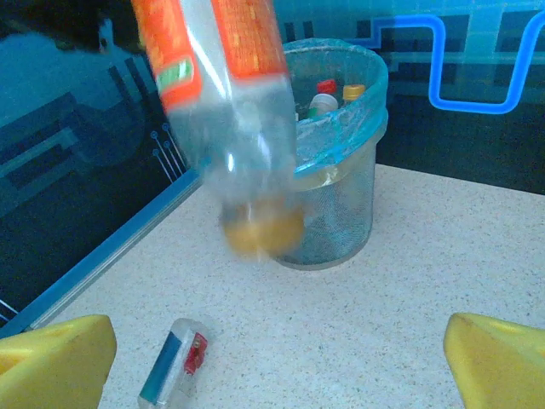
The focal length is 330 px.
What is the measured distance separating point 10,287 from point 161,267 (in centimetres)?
29.1

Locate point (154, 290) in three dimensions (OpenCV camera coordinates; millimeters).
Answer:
(-218, 150, 608)

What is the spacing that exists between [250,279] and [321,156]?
11.08 inches

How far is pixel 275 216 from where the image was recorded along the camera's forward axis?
15.0 cm

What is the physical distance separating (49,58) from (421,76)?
2.149 feet

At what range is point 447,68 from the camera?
53.5cm

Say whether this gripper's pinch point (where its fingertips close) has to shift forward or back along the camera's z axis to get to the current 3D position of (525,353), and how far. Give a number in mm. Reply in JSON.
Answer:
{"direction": "back", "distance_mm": 26}

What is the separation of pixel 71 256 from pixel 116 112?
1.066ft

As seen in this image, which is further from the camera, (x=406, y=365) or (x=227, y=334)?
(x=227, y=334)

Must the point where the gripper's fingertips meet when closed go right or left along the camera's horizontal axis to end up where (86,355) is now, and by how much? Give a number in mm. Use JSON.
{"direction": "left", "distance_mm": 47}

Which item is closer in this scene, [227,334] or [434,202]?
[227,334]

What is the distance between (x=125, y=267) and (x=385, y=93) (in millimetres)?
569

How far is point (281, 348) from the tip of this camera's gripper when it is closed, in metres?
0.42

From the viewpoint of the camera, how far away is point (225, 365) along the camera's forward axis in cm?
47.4

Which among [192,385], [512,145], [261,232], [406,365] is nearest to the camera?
[261,232]

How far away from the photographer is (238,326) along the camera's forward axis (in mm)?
515

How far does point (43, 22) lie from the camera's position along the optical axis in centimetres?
14.0

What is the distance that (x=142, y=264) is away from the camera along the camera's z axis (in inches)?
26.13

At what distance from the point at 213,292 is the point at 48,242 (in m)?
0.37

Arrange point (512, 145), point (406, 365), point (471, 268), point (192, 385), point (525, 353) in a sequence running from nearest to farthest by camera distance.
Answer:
point (525, 353), point (406, 365), point (192, 385), point (471, 268), point (512, 145)

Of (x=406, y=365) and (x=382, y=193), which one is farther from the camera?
(x=382, y=193)

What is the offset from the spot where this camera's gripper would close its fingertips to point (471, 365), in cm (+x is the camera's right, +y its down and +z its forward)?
(4.8, 0.5, -1.1)

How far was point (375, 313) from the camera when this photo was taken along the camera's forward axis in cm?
48.3

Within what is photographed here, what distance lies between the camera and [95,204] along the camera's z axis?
0.73m

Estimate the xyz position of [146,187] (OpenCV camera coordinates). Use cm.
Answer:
(-31.4, -5.1, 81.9)

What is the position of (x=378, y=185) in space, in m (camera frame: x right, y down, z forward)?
(0.214, -0.046, 0.681)

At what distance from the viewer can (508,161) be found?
57.0 centimetres
